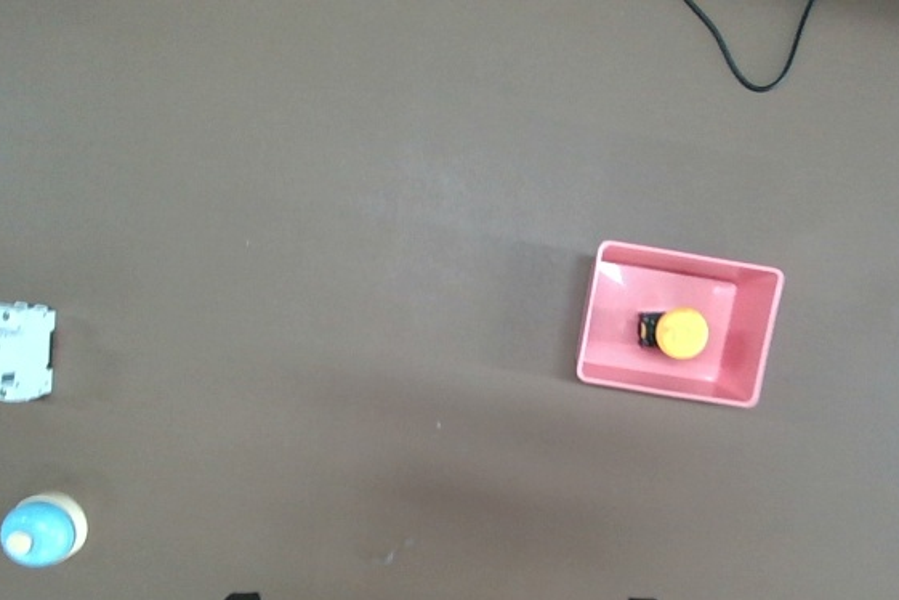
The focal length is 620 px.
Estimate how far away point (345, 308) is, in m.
0.542
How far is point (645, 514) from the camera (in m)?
0.568
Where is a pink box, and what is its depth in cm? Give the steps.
Pixel: (638, 279)
Edges: (587, 309), (770, 340)
Apparent size = √((770 - 587)² + (340 - 309)²) = 186 px
Actual size ≈ 15.0 cm
Depth = focal length × actual size / apparent size = 620 × 15.0 / 186 = 50.0 cm
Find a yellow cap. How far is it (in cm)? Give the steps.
Pixel: (681, 332)
Edges: (656, 333), (707, 333)
Apparent size = 707 - 656 = 51 px
Actual size ≈ 3.6 cm
Depth = focal length × actual size / apparent size = 620 × 3.6 / 51 = 43.8 cm
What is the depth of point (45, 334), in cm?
53.8
